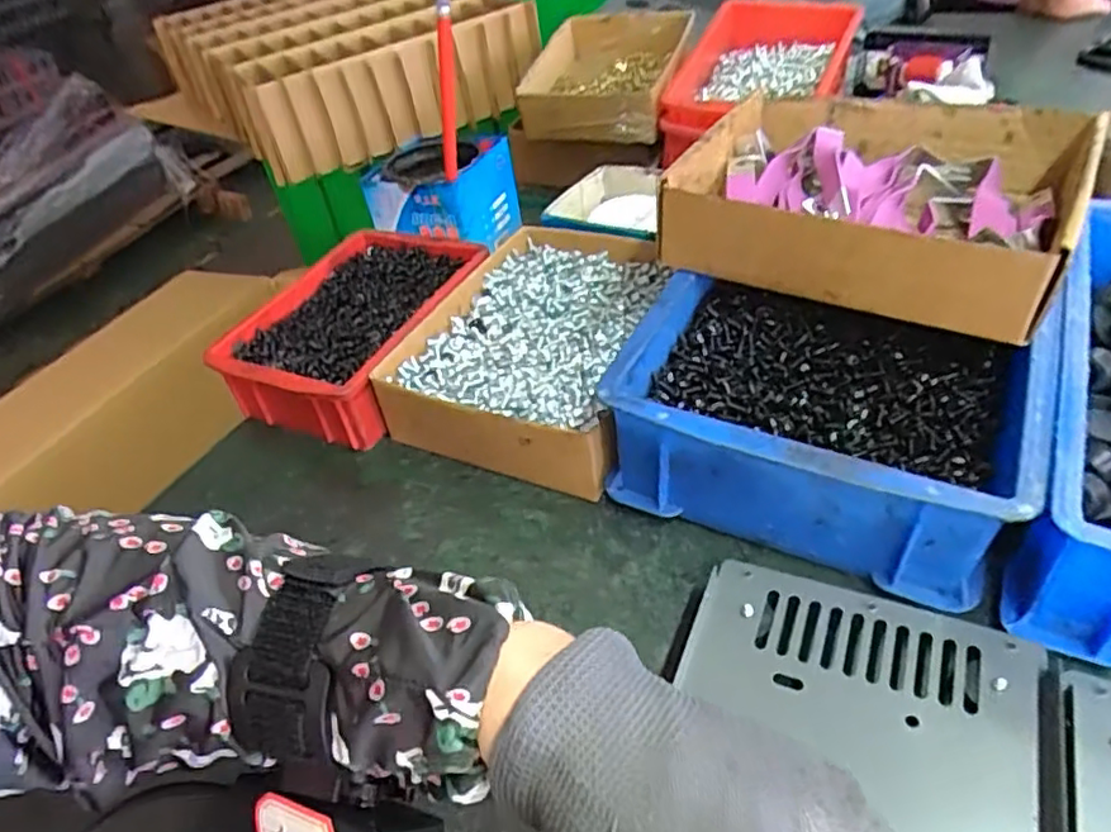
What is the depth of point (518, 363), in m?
0.49
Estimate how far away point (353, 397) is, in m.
0.53
